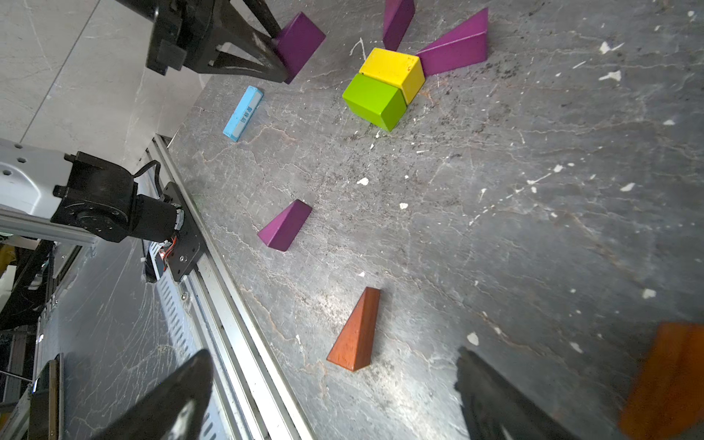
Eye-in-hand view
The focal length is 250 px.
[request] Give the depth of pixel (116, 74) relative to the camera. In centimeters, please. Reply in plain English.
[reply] The distance between the lens and pixel (116, 74) is 50.3 cm.
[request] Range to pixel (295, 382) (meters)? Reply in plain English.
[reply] The depth of pixel (295, 382) is 0.237 m.
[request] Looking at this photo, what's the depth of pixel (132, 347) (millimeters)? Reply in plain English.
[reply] From the viewpoint of this photo, pixel (132, 347) is 388 mm away.
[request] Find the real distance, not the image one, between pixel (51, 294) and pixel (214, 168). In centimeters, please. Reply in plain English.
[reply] Measured point to point, pixel (51, 294) and pixel (214, 168) are 71.7 cm apart.
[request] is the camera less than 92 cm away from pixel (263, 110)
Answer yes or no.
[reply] yes
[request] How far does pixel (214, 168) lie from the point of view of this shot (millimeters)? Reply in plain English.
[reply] The camera sees pixel (214, 168) at a depth of 417 mm.
